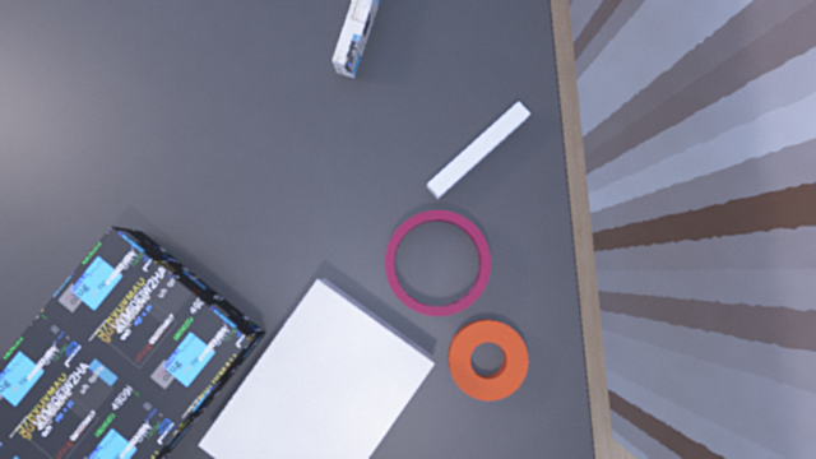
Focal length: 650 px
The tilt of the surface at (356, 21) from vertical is 89°.
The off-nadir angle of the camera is 4°.
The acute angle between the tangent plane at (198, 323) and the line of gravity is 90°.
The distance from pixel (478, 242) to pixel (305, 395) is 7.6 in.
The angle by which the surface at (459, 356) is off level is 0°.
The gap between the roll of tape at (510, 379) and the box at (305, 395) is 0.5 in.
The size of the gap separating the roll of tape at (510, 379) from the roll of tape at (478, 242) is 0.6 in.
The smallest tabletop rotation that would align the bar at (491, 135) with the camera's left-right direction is 42°.
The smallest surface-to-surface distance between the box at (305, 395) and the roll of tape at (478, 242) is 0.9 in.
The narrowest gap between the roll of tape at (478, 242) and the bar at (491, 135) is 0.5 in.
